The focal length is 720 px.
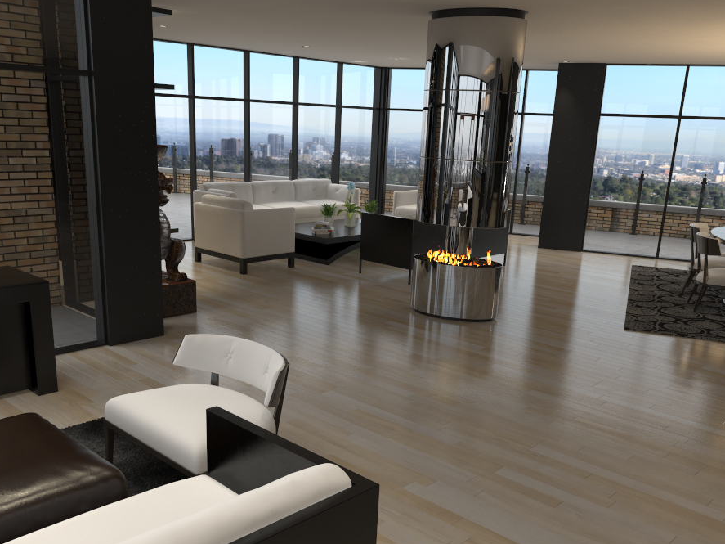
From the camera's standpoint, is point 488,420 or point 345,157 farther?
point 345,157

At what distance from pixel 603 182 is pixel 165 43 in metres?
6.62

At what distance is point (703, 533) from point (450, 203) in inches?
156

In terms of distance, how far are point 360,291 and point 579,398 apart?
341 cm

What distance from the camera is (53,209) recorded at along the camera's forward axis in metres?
5.27

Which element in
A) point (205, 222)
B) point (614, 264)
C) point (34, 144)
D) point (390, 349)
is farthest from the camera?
point (614, 264)

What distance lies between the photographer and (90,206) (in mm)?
5477

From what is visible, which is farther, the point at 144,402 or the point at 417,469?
the point at 417,469

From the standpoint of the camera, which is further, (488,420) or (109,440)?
(488,420)

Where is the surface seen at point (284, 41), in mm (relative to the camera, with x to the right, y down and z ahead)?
(-1002, -2951, 9617)

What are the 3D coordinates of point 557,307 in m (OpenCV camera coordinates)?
(2.04, 0.38, 7.57)

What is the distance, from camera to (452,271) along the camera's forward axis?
678cm

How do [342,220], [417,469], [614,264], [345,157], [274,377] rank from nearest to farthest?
[274,377] → [417,469] → [614,264] → [342,220] → [345,157]

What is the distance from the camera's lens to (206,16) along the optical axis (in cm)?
760

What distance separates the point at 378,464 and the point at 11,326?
247 cm

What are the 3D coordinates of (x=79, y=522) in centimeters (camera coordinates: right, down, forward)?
(-90, 79, 222)

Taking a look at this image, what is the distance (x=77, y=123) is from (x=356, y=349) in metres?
2.68

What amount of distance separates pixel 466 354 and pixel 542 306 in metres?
2.08

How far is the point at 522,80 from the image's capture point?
12.5 meters

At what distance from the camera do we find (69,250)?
17.7 feet

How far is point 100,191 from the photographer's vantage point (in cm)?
542

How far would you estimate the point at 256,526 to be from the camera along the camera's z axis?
1.80 m

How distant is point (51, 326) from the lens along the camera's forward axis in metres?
4.57
